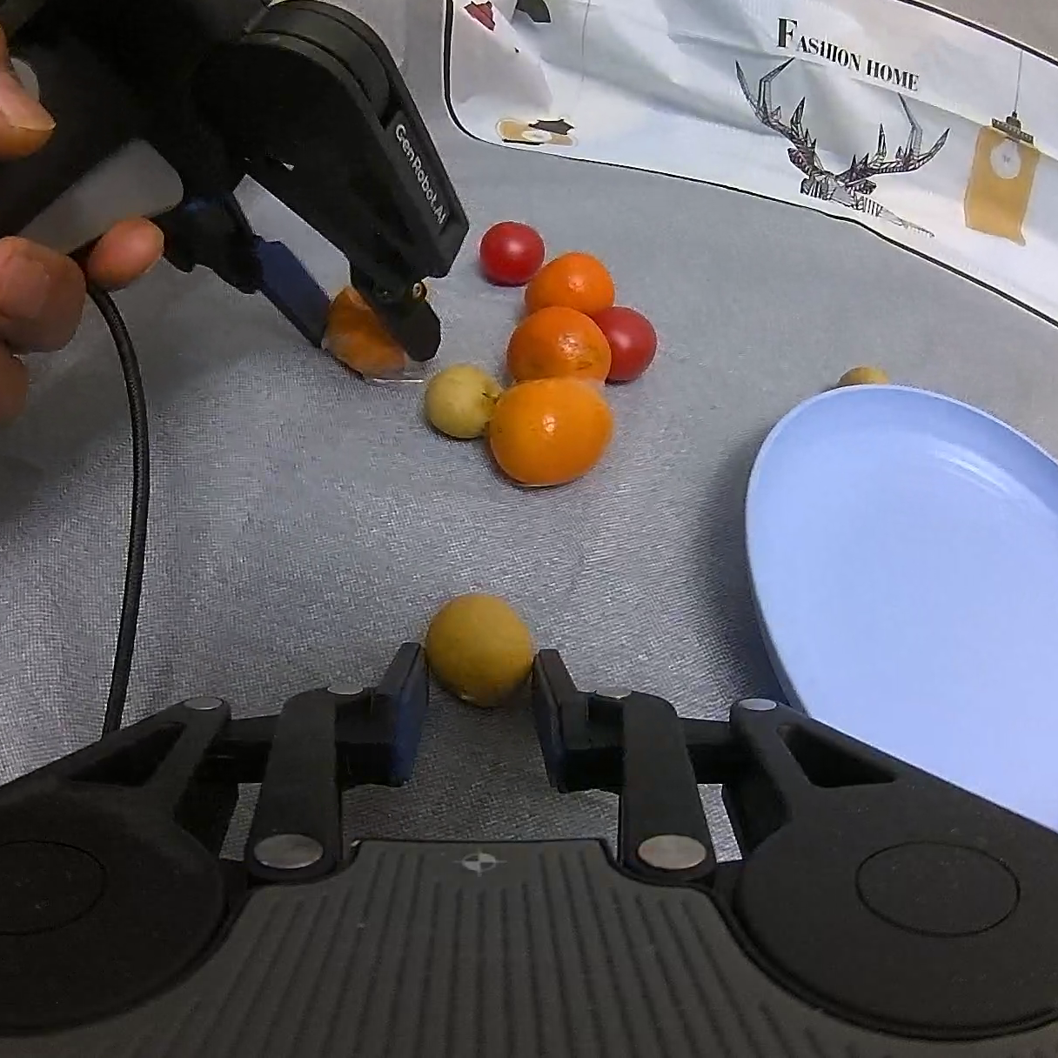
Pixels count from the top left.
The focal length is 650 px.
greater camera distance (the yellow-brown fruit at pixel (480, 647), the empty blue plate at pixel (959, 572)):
the empty blue plate
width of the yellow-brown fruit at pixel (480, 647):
2.5 cm
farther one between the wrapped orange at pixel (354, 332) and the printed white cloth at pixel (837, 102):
the printed white cloth
